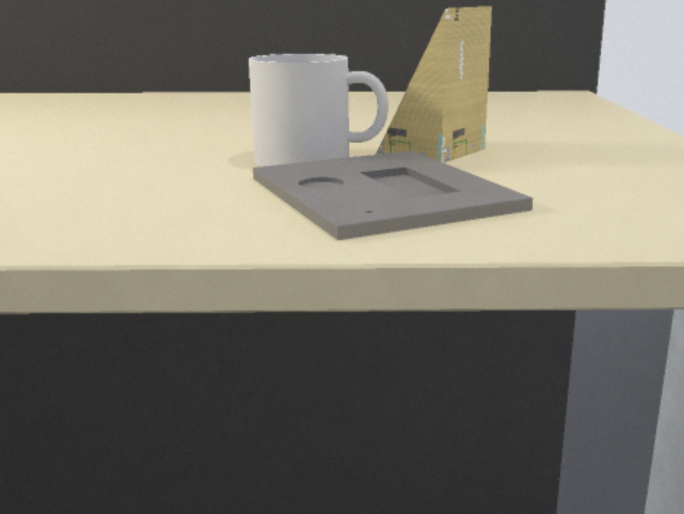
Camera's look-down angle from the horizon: 20°
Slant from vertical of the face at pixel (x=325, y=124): 0°
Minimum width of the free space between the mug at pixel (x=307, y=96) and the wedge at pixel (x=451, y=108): 1.7 centimeters
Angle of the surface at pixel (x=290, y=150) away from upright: 0°
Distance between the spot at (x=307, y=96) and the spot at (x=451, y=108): 13.1 centimeters
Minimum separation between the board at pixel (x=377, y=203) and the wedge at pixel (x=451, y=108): 0.5 centimeters
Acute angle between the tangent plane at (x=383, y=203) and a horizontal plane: 0°
